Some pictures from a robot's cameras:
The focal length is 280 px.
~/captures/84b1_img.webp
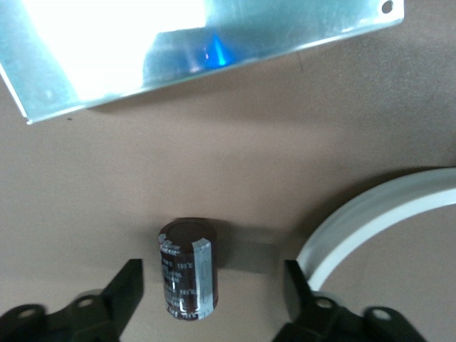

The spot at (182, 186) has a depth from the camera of 14.7cm.
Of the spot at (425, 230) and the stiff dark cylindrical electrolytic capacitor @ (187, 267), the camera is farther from the spot at (425, 230).
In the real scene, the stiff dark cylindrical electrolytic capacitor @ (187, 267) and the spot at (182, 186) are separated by 4.2cm, point to point.
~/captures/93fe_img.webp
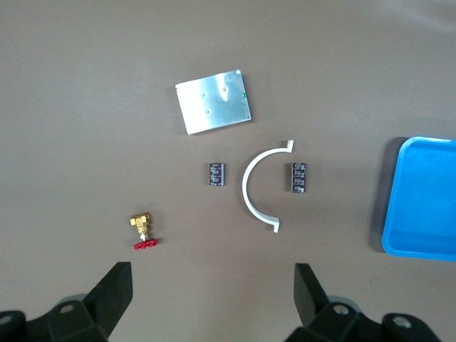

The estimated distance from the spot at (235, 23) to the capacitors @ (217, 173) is 30.6cm.
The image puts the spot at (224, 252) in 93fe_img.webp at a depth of 62.6cm.
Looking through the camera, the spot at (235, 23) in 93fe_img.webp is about 55.4cm away.
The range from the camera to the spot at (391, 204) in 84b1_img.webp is 12.8cm.
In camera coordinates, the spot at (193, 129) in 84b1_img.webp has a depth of 13.6cm.
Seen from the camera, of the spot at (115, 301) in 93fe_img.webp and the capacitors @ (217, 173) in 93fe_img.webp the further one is the capacitors @ (217, 173) in 93fe_img.webp.
